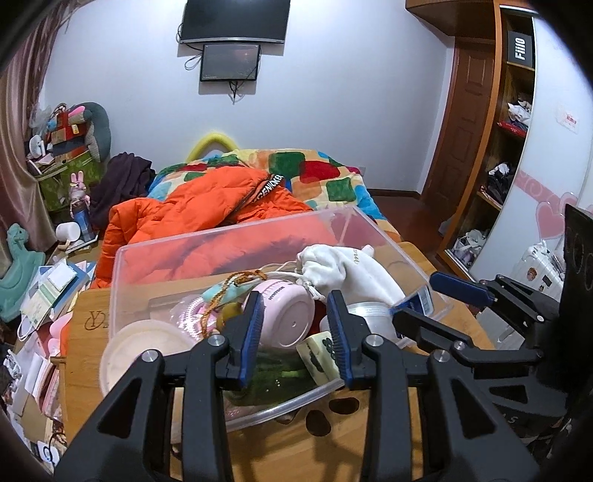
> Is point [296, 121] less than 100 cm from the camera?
no
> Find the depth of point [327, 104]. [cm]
around 157 cm
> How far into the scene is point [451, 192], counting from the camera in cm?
around 185 cm
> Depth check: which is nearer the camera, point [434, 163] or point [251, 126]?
point [251, 126]
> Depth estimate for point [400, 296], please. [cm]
around 17 cm
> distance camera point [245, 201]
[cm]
around 37 cm
